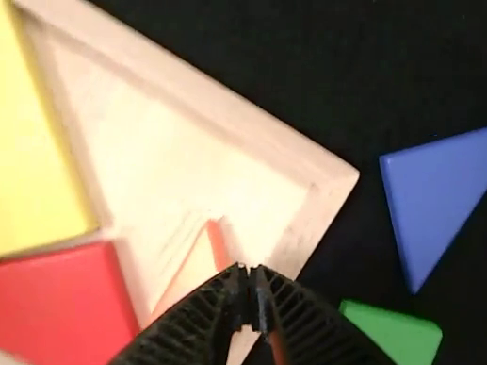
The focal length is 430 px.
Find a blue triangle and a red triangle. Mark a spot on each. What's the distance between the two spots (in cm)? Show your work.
Blue triangle: pixel (446, 189), depth ≈ 13.9 cm
Red triangle: pixel (60, 311), depth ≈ 13.9 cm
Offset across the image ≈ 13.1 cm
Depth offset = 13.9 − 13.9 = 0.0 cm
Straight-line distance = √(offset across the image² + depth offset²) = √(13.1² + 0.0²) = 13.1 cm
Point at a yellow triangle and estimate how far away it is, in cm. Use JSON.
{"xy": [23, 160], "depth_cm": 13.1}
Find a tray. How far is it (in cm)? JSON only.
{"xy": [296, 160], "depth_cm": 13.6}
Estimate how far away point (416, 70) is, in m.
0.138
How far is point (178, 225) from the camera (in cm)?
14.1
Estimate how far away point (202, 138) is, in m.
0.136
